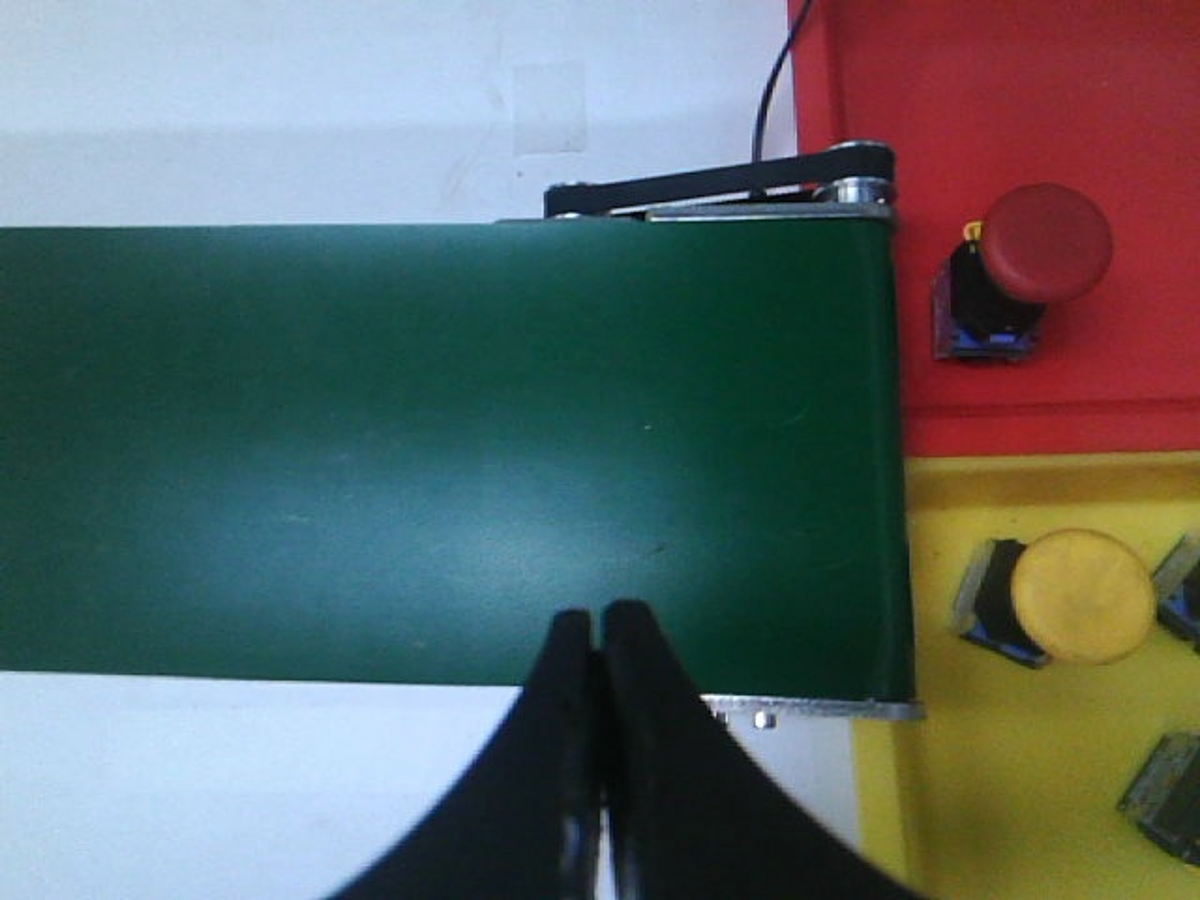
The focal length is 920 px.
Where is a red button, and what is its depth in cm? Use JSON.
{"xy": [1047, 239], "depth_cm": 28.1}
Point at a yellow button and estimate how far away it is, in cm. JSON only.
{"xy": [1080, 585], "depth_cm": 26.1}
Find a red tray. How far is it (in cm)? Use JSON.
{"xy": [994, 98], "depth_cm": 37.5}
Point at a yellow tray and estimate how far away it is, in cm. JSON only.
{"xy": [989, 797], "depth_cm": 32.3}
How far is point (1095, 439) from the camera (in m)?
0.32
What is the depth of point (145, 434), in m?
0.30
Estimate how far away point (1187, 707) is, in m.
0.32
